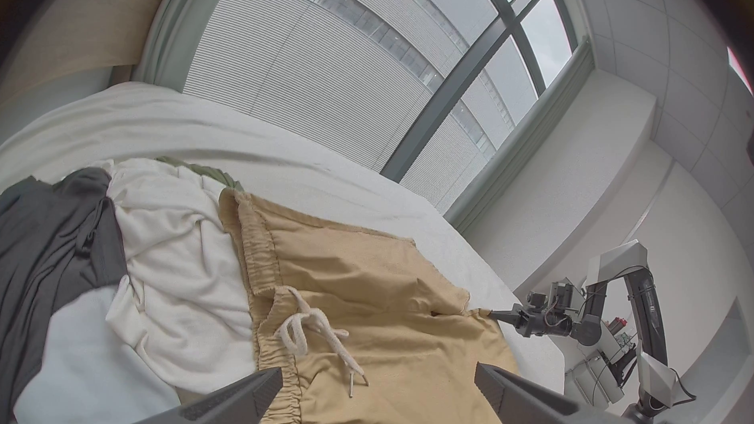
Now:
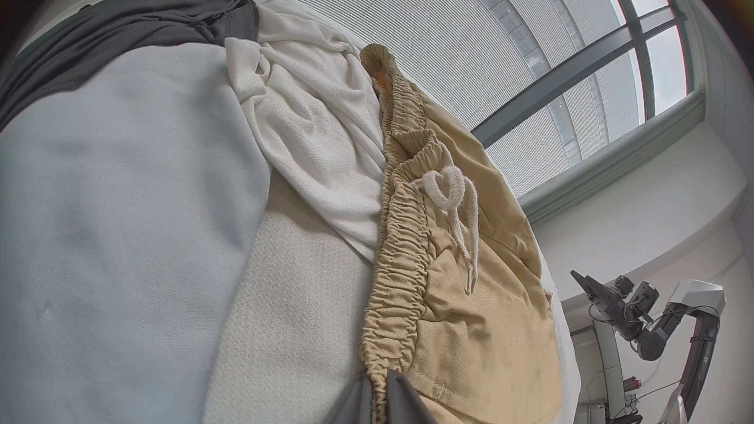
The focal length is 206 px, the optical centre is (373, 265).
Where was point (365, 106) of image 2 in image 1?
[222, 283]
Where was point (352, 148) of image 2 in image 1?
[223, 327]
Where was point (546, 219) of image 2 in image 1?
[480, 217]
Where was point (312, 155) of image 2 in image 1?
[193, 361]
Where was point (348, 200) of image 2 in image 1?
[230, 376]
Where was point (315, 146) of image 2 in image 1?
[193, 353]
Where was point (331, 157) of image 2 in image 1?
[207, 351]
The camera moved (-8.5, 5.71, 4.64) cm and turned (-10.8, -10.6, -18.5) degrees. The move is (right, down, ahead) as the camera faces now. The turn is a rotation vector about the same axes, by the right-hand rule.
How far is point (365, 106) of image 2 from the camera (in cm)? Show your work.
Same point in image 1: (222, 283)
Lens distortion: too large to triangulate
Depth by eye: about 11.5 cm
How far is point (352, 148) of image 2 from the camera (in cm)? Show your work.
Same point in image 1: (223, 327)
Lens distortion: too large to triangulate
Depth by eye: about 11.6 cm
